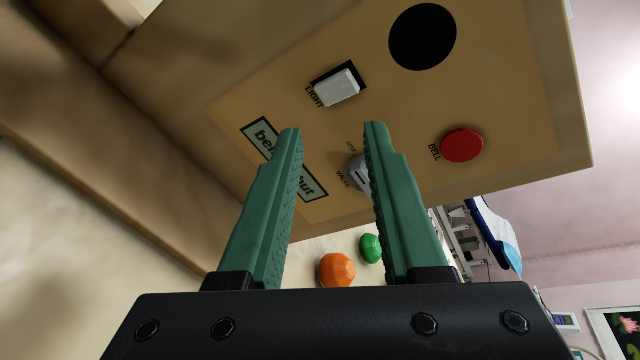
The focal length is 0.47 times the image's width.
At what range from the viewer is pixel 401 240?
3.37 inches

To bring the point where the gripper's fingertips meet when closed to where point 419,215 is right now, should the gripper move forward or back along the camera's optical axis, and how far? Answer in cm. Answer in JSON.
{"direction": "back", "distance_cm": 7.3}

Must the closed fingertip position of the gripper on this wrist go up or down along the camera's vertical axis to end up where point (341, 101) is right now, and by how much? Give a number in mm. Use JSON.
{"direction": "up", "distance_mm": 39}

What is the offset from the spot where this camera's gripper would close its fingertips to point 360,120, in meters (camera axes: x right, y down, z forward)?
(0.026, -0.026, 0.084)

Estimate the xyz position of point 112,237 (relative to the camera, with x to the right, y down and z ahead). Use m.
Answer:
(-0.174, 0.048, 0.258)

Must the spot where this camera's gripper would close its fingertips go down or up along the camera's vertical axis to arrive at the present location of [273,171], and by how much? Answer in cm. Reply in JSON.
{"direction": "down", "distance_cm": 1.9}

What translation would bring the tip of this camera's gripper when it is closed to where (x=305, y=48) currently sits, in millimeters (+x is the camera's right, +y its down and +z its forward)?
(-17, -71, 53)

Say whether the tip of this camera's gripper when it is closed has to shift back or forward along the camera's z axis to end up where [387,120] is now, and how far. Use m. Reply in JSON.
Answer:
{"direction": "forward", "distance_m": 0.078}

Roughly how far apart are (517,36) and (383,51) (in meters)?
0.080

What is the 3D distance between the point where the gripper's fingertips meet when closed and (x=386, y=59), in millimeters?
86

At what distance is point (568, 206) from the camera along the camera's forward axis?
3.743 metres

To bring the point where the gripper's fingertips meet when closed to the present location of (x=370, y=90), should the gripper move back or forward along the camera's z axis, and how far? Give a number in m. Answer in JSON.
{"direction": "forward", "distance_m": 0.064}

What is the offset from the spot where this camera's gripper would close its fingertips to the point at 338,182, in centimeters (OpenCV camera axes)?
(1.1, 2.5, 13.6)

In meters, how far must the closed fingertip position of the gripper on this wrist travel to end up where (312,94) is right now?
0.090

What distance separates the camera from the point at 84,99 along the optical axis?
0.840 feet

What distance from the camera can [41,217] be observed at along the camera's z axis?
22.5cm

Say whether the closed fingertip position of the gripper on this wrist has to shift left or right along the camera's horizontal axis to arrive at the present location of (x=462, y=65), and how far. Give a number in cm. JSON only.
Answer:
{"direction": "right", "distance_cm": 8.8}

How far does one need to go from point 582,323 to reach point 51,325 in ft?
13.308

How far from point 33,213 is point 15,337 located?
0.081 m

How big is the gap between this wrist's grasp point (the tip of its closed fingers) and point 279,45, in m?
0.101
